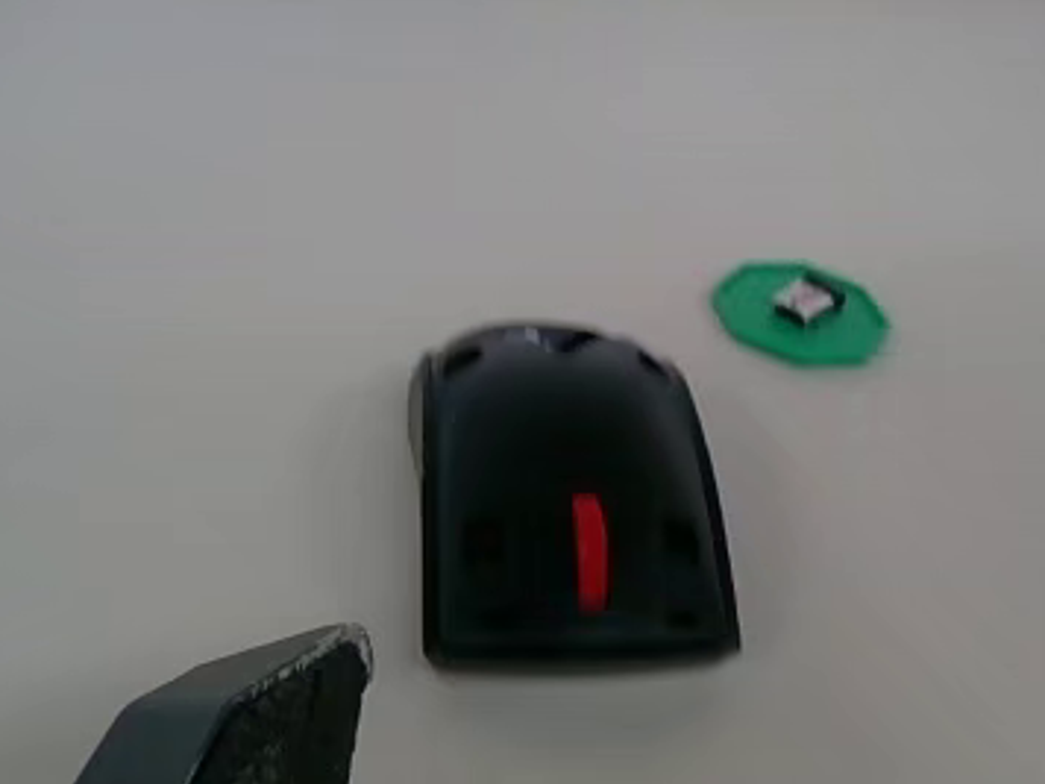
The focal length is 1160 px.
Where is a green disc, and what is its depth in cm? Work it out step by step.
Pixel: (849, 327)
Opposite edges: (723, 282), (881, 345)
Span in the image = √((881 − 723)² + (345 − 282)²) = 170 px
True span ≈ 4.4 cm
Distance = focal length × true span / span in the image = 1160 × 4.4 / 170 = 30.0 cm
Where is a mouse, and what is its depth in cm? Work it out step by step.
Pixel: (573, 538)
Opposite edges: (420, 504), (716, 485)
Span in the image = √((716 − 420)² + (504 − 485)²) = 297 px
True span ≈ 5.7 cm
Distance = focal length × true span / span in the image = 1160 × 5.7 / 297 = 22.3 cm
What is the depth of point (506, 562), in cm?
20.4
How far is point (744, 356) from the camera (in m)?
0.282
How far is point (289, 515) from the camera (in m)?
0.218
